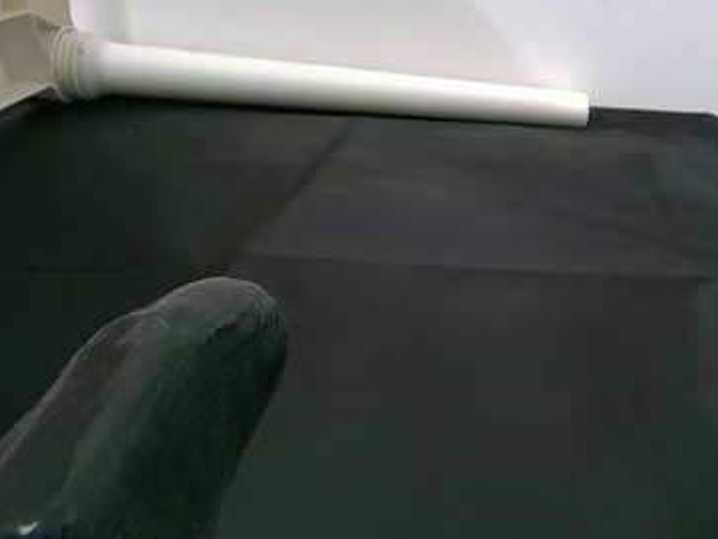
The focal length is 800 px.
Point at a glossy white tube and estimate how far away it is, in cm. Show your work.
Position in the image: (92, 64)
Edges: (55, 62), (579, 92)
Span in the image = √((579 − 55)² + (92 − 62)²) = 525 px
Real span ≈ 38.3 cm
Depth = focal length × real span / span in the image = 800 × 38.3 / 525 = 58.4 cm
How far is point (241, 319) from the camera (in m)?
0.089
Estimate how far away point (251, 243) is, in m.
0.373
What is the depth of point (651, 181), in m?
0.479
